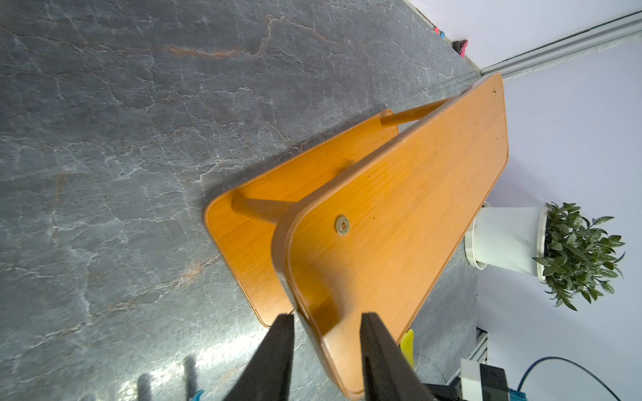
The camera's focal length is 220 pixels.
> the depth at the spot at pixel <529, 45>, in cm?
About 54 centimeters.
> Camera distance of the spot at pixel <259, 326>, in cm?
About 22 centimeters.
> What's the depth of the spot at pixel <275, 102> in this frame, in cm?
About 23 centimeters.
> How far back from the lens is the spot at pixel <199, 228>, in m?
About 0.19 meters.
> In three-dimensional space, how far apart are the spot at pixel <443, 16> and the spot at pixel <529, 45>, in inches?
About 11 inches.
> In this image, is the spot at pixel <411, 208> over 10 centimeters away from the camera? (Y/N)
Y.
